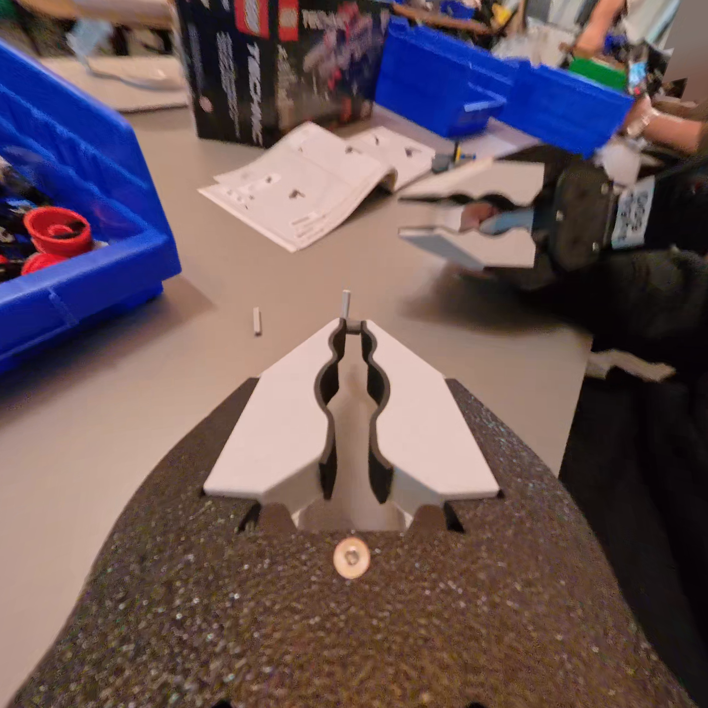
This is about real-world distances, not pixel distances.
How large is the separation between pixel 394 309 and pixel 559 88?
768mm

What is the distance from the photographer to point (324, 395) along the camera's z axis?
9.9 centimetres

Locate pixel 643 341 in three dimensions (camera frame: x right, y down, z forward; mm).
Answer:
(276, -12, 283)

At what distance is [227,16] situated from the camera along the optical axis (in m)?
0.285

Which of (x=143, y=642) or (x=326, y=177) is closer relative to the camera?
(x=143, y=642)

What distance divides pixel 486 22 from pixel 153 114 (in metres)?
4.888

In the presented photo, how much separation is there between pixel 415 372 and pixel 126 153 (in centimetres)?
17.8

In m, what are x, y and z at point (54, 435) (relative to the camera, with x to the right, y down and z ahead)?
(-0.148, 0.040, 0.147)

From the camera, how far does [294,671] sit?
0.128 ft

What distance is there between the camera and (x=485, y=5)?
130.56 inches

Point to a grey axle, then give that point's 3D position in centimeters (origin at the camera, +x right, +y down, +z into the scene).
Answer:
(346, 302), at (-0.4, -2.9, 16.6)

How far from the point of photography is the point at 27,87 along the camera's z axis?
0.167 meters

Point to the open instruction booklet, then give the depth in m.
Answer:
(314, 180), 0.329 m

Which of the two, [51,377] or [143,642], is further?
[51,377]

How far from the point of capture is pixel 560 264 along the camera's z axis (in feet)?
0.709

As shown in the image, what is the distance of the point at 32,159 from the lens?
211mm

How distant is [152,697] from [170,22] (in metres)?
0.513

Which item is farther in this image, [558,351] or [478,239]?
[558,351]

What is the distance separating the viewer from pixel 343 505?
155mm
